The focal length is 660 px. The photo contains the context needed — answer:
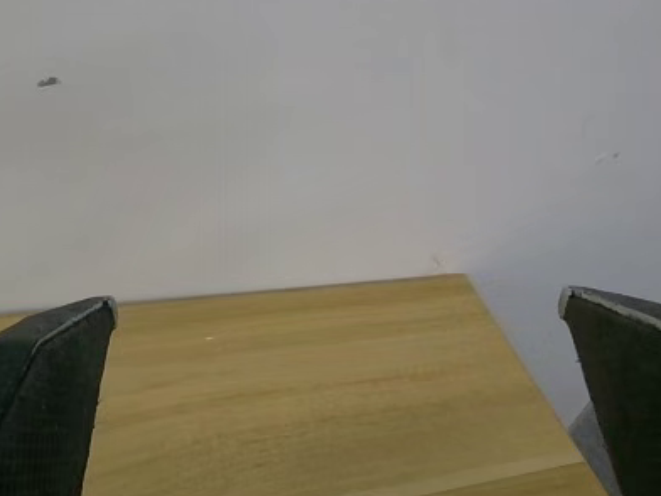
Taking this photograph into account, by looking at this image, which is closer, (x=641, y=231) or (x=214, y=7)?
(x=214, y=7)

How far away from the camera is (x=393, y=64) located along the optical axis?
30.2 cm

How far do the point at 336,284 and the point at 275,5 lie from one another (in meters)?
0.17

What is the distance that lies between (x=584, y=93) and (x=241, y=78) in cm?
19.3

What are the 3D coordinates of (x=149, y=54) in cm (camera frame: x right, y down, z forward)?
(-7.2, -7.6, 25.5)

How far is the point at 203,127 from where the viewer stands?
0.29 metres

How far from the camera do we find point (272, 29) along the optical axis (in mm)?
268

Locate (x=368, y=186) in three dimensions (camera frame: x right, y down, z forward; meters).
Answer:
(0.019, -0.032, 0.349)

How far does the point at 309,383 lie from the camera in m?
0.29

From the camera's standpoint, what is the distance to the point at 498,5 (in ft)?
0.99

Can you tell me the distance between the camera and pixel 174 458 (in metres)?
0.25

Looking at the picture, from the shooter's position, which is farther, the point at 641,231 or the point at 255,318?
the point at 641,231

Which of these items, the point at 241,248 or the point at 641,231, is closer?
the point at 241,248

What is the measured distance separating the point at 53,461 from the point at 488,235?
1.195ft

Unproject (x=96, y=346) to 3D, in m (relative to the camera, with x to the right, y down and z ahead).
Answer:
(-0.033, 0.014, 0.092)

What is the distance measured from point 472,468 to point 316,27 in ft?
0.64

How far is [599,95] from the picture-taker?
1.206 feet

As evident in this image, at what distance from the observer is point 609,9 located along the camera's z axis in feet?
1.07

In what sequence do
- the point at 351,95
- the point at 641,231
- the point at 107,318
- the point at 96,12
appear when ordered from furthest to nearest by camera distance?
1. the point at 641,231
2. the point at 351,95
3. the point at 96,12
4. the point at 107,318

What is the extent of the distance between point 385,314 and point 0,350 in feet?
0.92

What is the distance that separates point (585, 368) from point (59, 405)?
7.3 cm

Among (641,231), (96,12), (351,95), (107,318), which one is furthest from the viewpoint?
(641,231)

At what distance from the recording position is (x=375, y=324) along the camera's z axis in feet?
1.10
